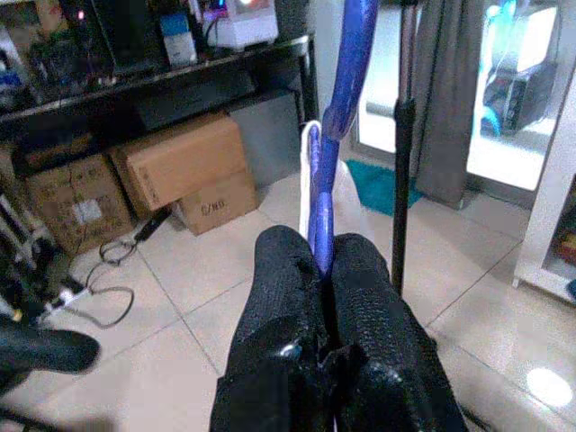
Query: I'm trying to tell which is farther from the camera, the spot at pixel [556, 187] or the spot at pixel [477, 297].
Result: spot at pixel [477, 297]
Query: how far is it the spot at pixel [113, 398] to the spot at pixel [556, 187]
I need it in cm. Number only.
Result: 122.4
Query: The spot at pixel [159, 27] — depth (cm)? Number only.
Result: 124.6
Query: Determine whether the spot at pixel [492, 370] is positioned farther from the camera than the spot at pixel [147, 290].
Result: no
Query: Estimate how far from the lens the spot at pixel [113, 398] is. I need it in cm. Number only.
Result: 94.8
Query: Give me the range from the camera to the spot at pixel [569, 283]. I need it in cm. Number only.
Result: 88.1
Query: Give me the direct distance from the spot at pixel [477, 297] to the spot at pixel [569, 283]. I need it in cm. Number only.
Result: 22.8
